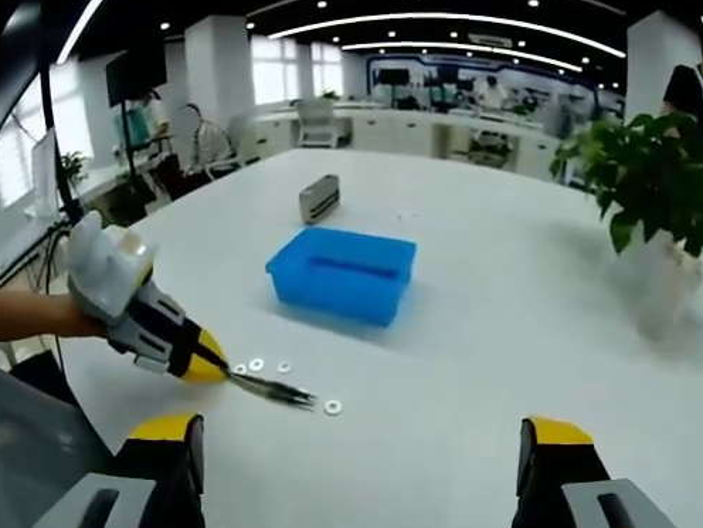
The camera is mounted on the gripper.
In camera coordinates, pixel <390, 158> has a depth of 1.04 meters.
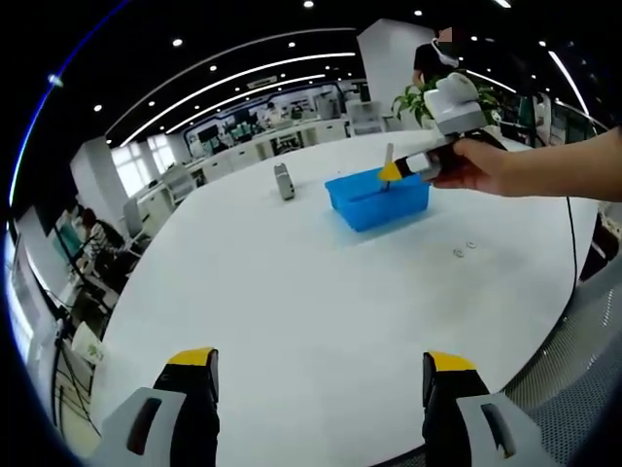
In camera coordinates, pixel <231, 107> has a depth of 4.04 meters.
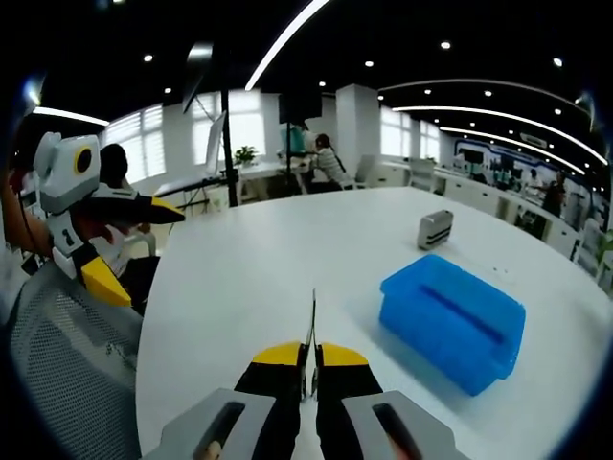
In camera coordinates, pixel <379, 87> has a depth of 3.32 meters.
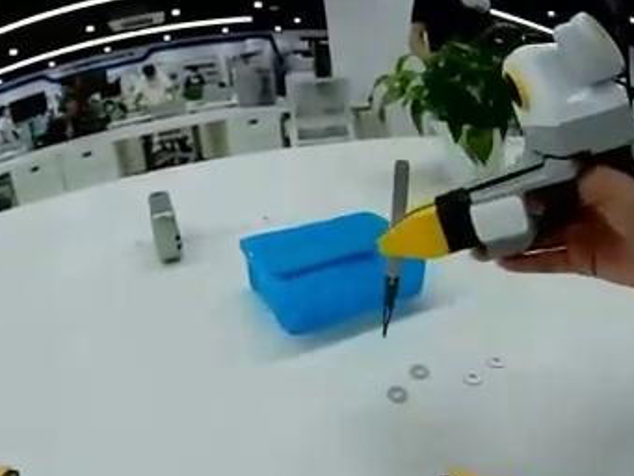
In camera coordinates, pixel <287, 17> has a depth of 5.25 meters.
